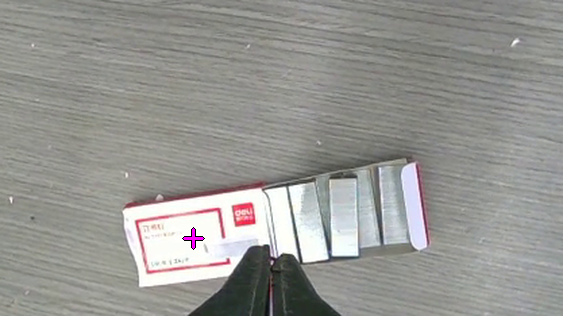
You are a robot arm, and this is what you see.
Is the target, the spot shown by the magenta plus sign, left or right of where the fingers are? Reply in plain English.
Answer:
To grasp the spot shown by the magenta plus sign, the jaws have to slide left.
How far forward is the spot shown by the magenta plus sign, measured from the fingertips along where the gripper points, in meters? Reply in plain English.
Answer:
Only counting the approach direction, the spot shown by the magenta plus sign is forward of the fingertip plane by 0.060 meters.
